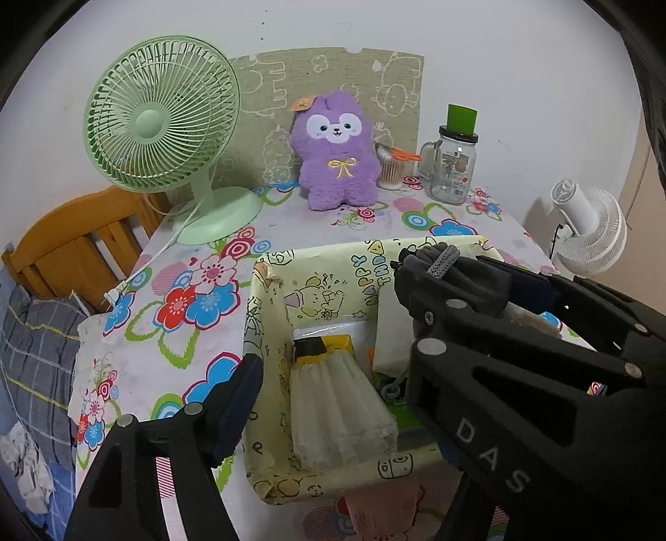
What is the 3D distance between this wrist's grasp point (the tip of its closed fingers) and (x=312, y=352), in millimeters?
73

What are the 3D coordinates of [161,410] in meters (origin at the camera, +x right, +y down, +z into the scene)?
(-0.170, 0.116, 0.187)

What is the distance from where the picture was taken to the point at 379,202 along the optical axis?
42.1cm

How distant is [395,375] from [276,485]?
4.60 inches

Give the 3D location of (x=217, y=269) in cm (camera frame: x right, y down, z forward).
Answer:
(-16.0, -2.9, 31.8)

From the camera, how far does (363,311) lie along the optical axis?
228mm

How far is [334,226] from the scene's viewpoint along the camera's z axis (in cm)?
37.4

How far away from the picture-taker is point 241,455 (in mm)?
167

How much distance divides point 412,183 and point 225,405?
0.525 metres

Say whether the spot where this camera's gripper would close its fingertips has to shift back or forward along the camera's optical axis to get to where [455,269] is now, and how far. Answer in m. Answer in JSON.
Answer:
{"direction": "back", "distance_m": 0.019}

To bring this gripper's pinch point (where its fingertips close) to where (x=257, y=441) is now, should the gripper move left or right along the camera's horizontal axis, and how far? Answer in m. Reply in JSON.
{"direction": "left", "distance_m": 0.035}

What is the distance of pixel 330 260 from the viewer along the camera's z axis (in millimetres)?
185

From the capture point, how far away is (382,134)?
44.2 cm

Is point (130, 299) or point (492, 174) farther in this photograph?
point (492, 174)

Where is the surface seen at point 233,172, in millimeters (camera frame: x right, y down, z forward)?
(-211, -243, 457)

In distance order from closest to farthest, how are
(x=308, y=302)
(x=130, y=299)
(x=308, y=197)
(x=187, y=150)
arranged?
(x=308, y=302) < (x=187, y=150) < (x=130, y=299) < (x=308, y=197)

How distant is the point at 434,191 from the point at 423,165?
0.061 metres

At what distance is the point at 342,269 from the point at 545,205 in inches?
32.97

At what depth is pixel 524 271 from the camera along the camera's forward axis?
0.101 meters

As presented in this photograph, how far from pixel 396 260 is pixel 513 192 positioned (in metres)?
0.639

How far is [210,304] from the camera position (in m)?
0.276

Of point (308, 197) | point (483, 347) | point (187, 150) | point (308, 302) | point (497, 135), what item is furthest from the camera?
point (497, 135)

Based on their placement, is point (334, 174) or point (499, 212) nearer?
point (334, 174)

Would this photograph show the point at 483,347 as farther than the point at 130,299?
No

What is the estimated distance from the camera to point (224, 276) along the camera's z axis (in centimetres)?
30.8

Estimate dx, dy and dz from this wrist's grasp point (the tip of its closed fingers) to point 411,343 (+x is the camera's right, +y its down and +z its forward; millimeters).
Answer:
(53, 2, 44)

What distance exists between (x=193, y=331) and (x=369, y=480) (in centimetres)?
24.3
